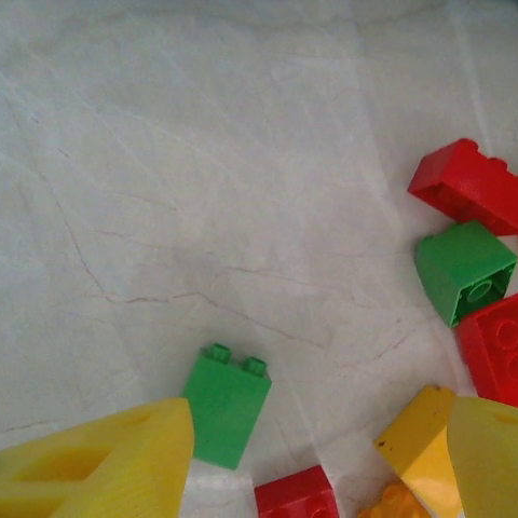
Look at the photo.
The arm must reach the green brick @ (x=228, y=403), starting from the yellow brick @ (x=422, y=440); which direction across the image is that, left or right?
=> left
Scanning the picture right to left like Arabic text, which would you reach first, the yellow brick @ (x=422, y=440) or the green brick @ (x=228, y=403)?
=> the yellow brick
